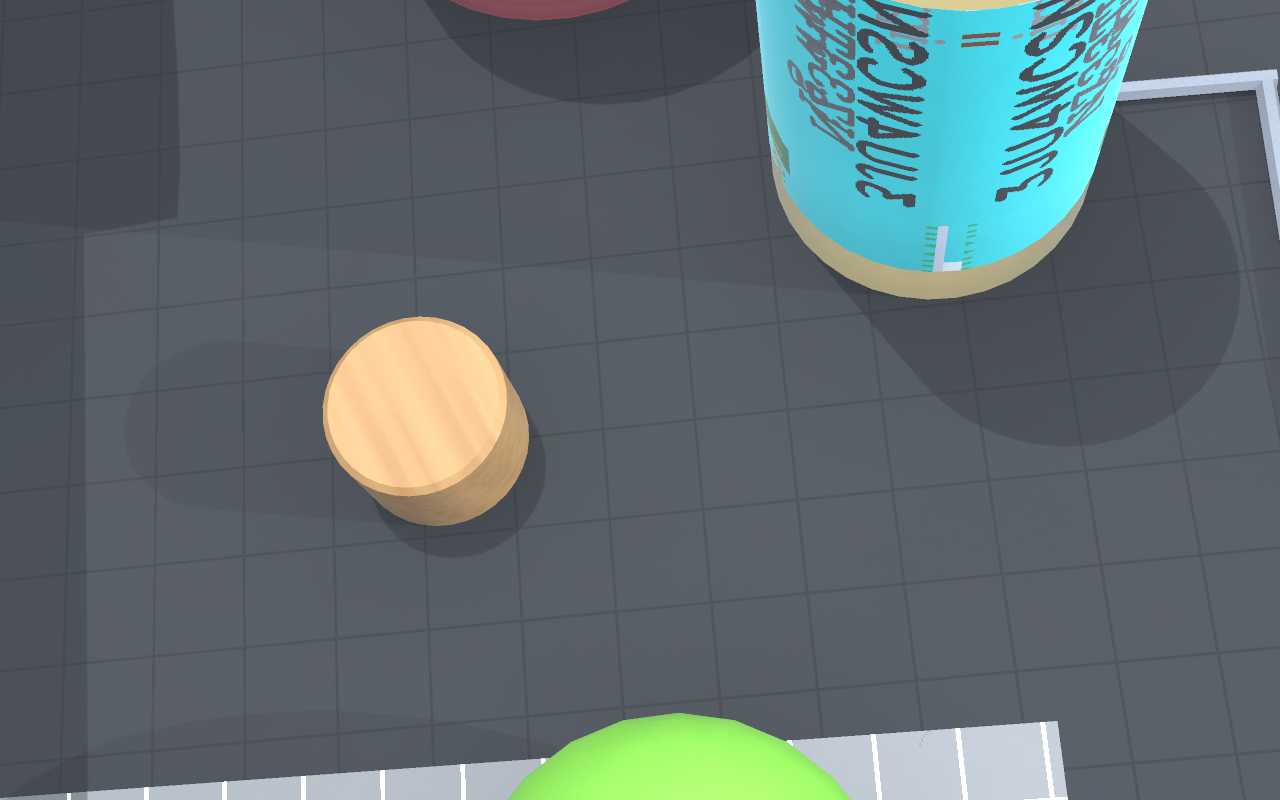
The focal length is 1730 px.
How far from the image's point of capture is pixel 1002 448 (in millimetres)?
335

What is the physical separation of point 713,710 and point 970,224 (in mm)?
102

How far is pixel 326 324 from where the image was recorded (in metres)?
0.359

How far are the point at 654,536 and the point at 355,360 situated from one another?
0.067m

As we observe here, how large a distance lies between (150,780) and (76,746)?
0.056 feet

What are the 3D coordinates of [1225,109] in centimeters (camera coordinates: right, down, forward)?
(11.9, -5.9, 35.1)

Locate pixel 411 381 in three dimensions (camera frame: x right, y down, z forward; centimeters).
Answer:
(-4.3, -0.3, 32.5)

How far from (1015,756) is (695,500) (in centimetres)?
7.7

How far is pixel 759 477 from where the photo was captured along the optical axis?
0.339 meters

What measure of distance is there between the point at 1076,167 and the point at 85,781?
0.220m

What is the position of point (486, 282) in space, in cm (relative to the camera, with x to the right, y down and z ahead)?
(-3.2, -2.4, 35.8)

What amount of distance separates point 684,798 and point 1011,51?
0.121 meters

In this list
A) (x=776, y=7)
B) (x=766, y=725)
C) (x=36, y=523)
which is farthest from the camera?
(x=36, y=523)

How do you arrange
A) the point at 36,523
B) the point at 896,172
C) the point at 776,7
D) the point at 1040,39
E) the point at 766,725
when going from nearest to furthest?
the point at 1040,39
the point at 776,7
the point at 896,172
the point at 766,725
the point at 36,523

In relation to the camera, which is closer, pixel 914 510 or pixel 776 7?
pixel 776 7

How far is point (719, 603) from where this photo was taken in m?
0.332

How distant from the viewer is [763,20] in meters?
0.286

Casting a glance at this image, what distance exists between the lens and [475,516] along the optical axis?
0.341 meters

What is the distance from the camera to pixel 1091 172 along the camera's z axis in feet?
1.083

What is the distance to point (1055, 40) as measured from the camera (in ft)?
0.827

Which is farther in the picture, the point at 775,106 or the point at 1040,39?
the point at 775,106

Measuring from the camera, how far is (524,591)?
1.107 feet
